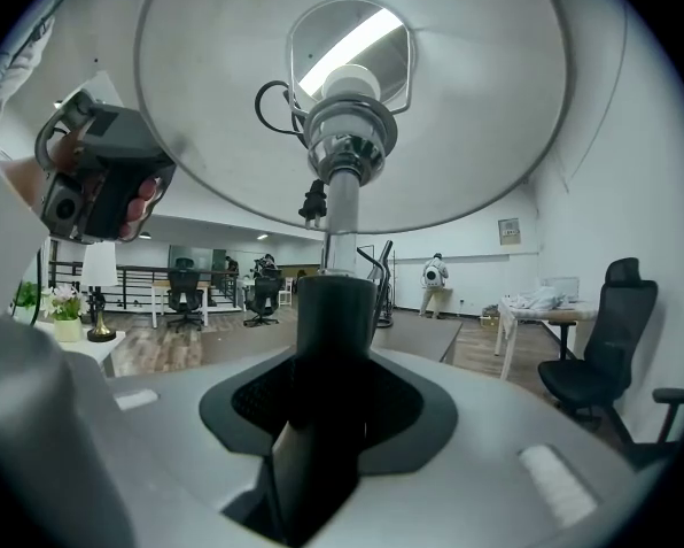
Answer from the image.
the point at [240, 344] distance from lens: 0.60 m
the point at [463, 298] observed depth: 3.53 m
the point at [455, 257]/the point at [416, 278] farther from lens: The point at [416, 278]
